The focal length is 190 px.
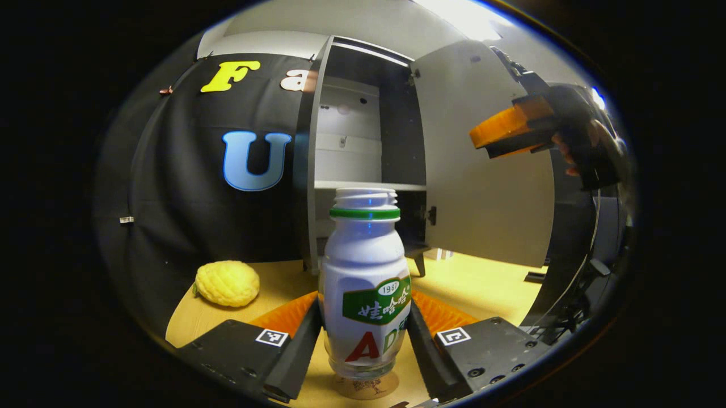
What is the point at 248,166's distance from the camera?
0.644 metres

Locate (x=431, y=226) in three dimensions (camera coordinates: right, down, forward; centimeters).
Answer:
(21.2, 6.8, 50.8)

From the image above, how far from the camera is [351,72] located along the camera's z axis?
1.974ft

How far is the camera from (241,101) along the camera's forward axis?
586 mm

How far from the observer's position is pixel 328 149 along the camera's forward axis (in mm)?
663

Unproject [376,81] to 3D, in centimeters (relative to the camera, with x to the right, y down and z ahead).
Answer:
(7.6, -68.7, 68.0)

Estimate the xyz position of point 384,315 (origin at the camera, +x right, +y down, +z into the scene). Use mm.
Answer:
(13, 65, 79)

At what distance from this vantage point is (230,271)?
322mm

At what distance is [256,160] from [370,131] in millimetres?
516

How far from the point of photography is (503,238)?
309 millimetres

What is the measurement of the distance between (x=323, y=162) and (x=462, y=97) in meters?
0.542

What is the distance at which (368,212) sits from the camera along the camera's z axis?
0.084m

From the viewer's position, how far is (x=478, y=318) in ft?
0.931

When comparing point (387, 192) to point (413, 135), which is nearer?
point (387, 192)

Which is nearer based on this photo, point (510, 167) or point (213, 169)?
point (510, 167)

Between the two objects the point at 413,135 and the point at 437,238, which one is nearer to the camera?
the point at 437,238

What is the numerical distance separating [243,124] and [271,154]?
234 mm

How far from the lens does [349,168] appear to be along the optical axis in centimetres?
70.5

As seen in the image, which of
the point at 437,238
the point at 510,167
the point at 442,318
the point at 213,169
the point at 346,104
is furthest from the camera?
the point at 346,104

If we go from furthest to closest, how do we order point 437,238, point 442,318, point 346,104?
point 346,104
point 437,238
point 442,318

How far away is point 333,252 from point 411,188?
0.431 m

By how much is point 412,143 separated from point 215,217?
833mm

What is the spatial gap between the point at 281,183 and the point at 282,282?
1.488 ft
